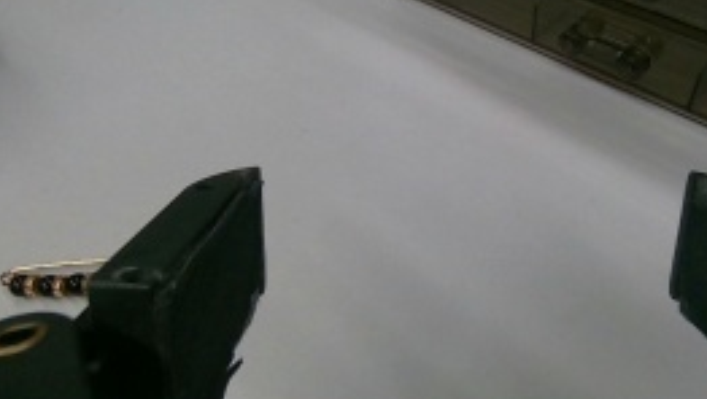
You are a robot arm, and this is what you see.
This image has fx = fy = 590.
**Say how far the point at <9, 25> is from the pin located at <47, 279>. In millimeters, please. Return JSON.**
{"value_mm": 191}

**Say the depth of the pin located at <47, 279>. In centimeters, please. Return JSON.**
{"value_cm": 20.8}

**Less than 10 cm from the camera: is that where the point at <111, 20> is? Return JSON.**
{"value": false}

